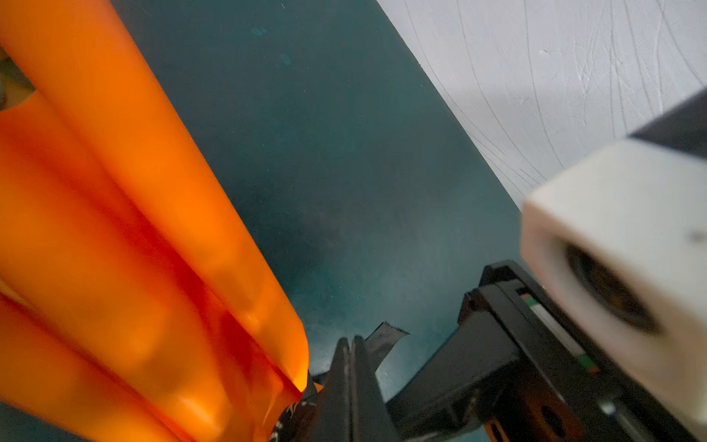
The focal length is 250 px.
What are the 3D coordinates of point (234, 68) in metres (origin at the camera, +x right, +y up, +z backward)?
(-0.124, 0.146, -0.265)

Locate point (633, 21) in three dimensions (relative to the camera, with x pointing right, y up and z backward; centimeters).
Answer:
(40.2, 25.5, -35.0)

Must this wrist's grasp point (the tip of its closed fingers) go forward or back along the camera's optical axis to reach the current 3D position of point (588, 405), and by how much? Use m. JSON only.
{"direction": "back", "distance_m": 0.025}

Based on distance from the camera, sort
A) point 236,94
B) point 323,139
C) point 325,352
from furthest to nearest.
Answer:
1. point 323,139
2. point 236,94
3. point 325,352

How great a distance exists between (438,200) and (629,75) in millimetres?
337

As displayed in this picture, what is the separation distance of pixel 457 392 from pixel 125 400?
14.3 centimetres

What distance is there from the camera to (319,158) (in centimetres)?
28.9

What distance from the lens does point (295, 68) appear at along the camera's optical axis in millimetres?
312

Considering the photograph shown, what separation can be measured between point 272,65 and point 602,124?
537 millimetres

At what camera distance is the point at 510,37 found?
1.436 feet

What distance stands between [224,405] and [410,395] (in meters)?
0.106

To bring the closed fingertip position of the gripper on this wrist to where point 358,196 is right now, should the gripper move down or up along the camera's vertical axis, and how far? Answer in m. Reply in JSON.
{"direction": "up", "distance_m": 0.071}

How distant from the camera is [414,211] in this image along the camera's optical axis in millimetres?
349

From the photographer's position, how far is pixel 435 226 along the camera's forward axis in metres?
0.364

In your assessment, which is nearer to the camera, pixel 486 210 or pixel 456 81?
pixel 486 210

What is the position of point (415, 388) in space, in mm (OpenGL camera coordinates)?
(23, -58, -88)

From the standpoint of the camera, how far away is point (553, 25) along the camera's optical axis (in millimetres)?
398

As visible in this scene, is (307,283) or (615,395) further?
(307,283)

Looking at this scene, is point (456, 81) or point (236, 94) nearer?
point (236, 94)

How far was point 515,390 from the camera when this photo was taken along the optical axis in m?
0.089

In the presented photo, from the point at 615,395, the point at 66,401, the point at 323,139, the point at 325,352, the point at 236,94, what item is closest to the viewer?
the point at 615,395

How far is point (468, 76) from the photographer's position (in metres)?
0.504

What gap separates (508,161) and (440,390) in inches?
22.52

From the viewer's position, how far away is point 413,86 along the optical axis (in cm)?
45.3

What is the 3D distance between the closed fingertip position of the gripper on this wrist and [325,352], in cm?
14.9

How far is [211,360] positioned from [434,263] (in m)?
0.278

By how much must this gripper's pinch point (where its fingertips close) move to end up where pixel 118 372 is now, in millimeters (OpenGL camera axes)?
(-100, -13, -13)
